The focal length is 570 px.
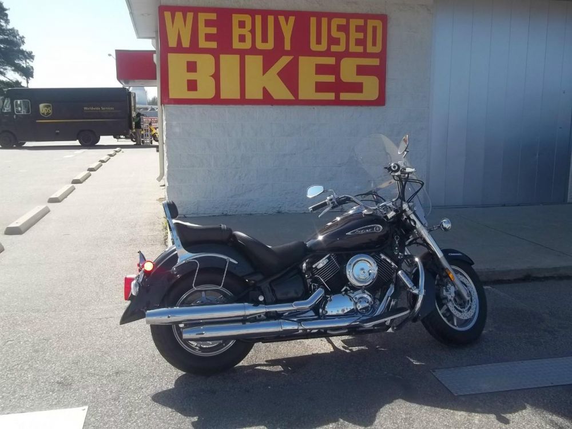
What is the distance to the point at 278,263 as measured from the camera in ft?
13.5

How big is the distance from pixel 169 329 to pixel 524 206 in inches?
324

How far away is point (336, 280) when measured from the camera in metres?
4.25

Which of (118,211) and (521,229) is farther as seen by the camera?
(118,211)

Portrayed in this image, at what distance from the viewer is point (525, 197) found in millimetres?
10414

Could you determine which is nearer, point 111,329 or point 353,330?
point 353,330

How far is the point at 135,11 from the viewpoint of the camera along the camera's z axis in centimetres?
1029

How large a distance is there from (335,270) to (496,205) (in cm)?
701

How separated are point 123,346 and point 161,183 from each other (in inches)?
361

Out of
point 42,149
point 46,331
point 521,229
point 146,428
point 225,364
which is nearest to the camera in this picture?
point 146,428

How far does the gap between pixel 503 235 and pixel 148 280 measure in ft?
18.9

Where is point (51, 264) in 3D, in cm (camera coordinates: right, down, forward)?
(-293, 63, 708)

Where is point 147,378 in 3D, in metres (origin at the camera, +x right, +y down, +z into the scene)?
(-1.01, 1.20, 4.14)

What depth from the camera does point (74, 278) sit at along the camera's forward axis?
258 inches

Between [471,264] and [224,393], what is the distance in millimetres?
2262

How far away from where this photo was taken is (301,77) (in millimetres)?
9070

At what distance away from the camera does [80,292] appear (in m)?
6.08

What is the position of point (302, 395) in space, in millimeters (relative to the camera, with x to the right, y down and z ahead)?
(112, 1244, 3895)

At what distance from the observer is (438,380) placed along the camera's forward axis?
161 inches

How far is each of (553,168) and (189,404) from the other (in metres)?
8.94

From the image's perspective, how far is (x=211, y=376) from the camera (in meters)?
4.14

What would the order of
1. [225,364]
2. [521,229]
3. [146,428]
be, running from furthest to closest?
[521,229] > [225,364] > [146,428]

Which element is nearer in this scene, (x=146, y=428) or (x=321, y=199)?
(x=146, y=428)
